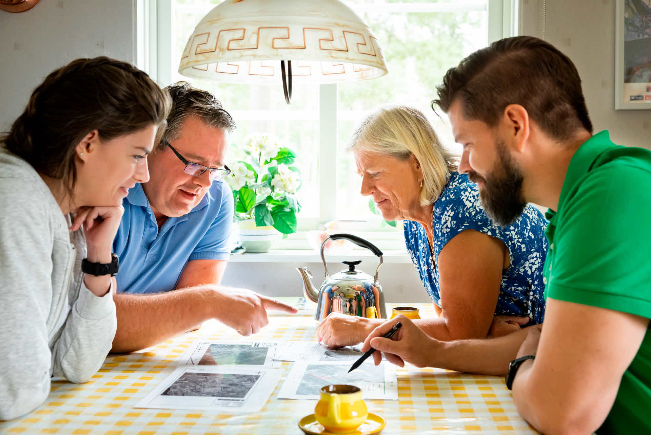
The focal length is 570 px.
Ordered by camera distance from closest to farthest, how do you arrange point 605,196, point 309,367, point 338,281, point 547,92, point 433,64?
point 605,196 < point 547,92 < point 309,367 < point 338,281 < point 433,64

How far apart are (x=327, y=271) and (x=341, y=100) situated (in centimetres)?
125

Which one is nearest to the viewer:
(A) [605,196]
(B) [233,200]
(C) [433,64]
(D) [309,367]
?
(A) [605,196]

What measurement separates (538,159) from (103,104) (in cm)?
88

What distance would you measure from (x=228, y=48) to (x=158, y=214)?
101 centimetres

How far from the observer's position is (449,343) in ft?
4.27

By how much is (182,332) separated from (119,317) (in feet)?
0.57

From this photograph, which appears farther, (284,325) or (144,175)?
(284,325)

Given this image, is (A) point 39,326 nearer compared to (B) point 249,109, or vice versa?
(A) point 39,326

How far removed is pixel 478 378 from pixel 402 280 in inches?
53.7

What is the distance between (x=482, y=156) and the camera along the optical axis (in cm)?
113

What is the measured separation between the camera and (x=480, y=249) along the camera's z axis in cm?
147

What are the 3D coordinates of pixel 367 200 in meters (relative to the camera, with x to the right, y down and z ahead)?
(0.21, -0.08, 2.79)

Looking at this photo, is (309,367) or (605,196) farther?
(309,367)

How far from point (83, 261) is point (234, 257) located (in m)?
1.24

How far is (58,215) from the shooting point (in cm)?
116

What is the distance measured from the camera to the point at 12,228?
3.38 ft

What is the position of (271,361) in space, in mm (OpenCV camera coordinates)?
(-131, 346, 1380)

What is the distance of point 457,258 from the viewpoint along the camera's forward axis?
148cm

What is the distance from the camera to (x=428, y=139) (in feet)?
5.70

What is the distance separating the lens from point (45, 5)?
2.53 m

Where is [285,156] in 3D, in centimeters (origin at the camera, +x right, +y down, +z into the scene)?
(-18, -28, 262)

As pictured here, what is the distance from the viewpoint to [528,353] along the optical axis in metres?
1.15
